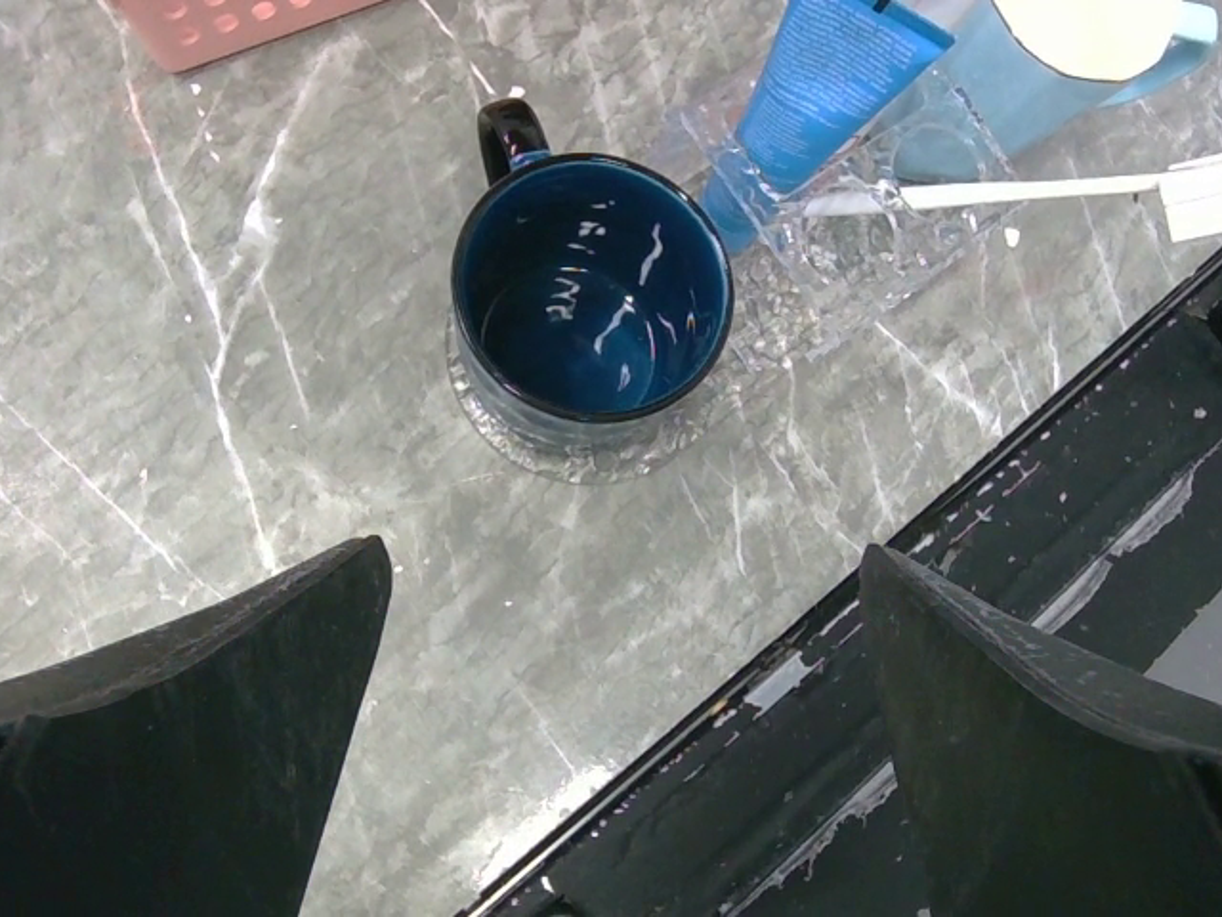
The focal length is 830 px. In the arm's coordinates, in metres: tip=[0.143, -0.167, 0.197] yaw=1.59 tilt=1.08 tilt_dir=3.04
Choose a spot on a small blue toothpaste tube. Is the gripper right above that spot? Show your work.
Small blue toothpaste tube: pixel (856, 46)
Where the gripper would land: (529, 589)
Offset right in the image ≈ 0.073 m
Offset up in the image ≈ 0.150 m
Image right, in the arm's axes = (cos(yaw), sin(yaw)) = (cos(1.59), sin(1.59)) = (-0.019, 1.000)
Image up, in the arm's axes = (-sin(yaw), cos(yaw)) = (-1.000, -0.019)
Move = offset right × image right + offset up × image up = 0.073 × (-0.019, 1.000) + 0.150 × (-1.000, -0.019) = (-0.151, 0.070) m
Target = tip + move = (0.143, -0.167) + (-0.151, 0.070) = (-0.008, -0.097) m
Distance to move = √((-0.151)² + 0.070²) = 0.166 m
Lined up (within 0.02 m)? 0.166 ≥ 0.02, so no
